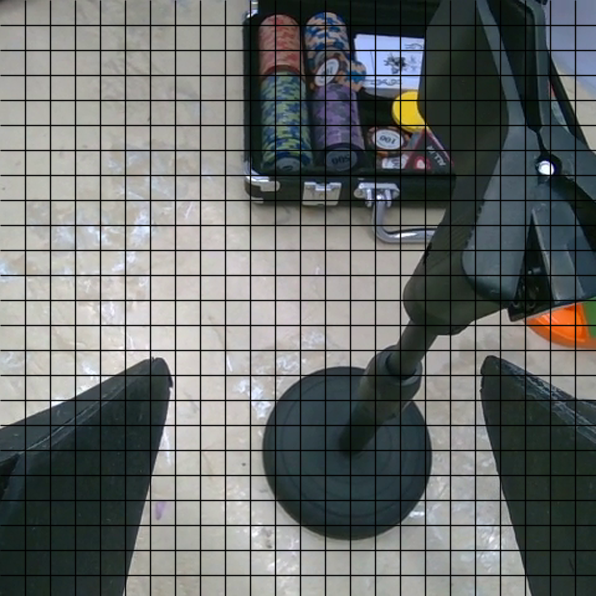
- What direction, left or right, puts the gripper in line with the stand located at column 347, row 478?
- Right!
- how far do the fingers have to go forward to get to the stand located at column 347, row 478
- Roughly 6.8 cm.
